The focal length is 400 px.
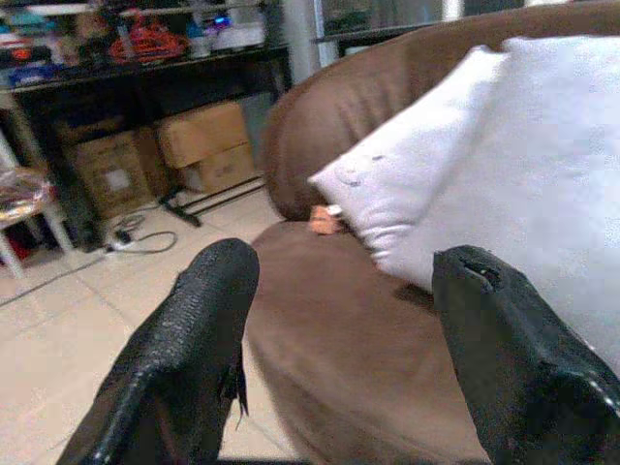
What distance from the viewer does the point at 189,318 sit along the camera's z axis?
0.067m

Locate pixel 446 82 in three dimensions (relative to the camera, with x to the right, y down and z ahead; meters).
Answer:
(0.239, -0.269, 0.713)

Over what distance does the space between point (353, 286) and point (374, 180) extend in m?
0.177

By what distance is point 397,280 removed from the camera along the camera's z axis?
0.580m

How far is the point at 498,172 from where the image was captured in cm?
45.8

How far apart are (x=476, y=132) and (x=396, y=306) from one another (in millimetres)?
266

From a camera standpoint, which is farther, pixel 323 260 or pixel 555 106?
pixel 323 260

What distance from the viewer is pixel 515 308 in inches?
2.77

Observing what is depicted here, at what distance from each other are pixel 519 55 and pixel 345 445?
59.7 centimetres

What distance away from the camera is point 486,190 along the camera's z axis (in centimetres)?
45.6

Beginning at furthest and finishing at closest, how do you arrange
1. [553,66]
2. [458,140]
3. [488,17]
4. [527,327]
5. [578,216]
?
[488,17], [458,140], [553,66], [578,216], [527,327]

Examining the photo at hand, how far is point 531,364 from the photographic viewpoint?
6.3 centimetres

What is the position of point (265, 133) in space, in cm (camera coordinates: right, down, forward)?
(-10.4, -21.3, 85.9)

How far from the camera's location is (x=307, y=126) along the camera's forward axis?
2.722 ft

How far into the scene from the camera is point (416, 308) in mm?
529

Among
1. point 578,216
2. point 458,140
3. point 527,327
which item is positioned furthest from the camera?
point 458,140

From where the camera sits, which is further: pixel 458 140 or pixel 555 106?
pixel 458 140

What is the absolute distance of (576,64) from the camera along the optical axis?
482 millimetres

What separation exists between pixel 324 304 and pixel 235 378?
499mm

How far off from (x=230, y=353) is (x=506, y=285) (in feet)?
0.183

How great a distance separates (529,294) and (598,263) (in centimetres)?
39.6

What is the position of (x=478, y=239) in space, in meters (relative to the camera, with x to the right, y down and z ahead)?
(0.185, 0.009, 0.444)
